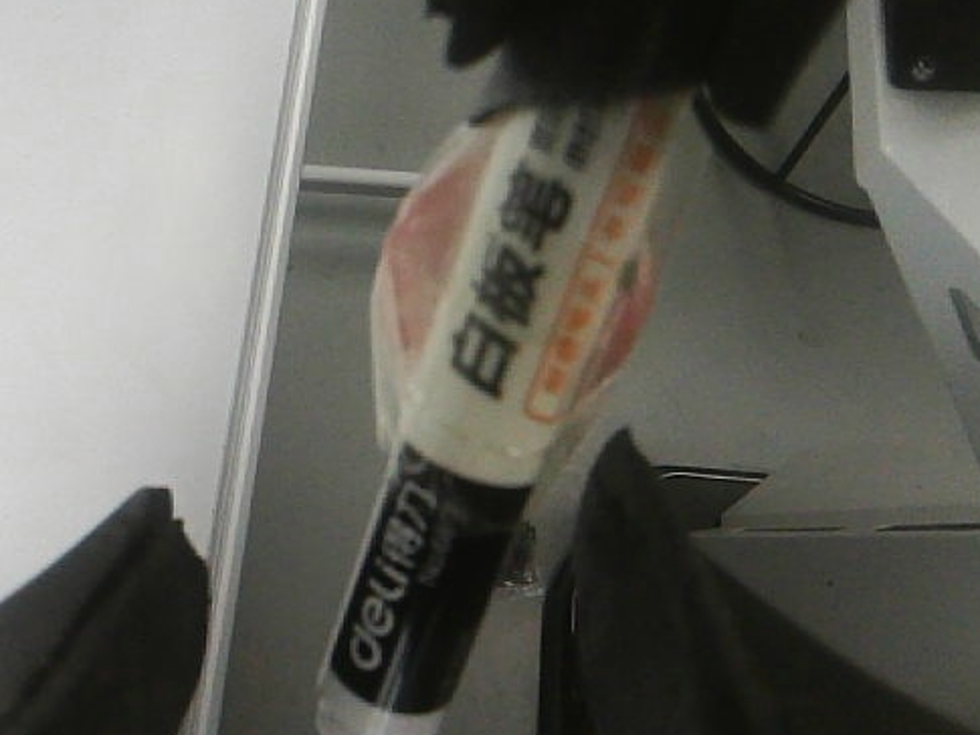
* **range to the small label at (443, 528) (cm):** 10
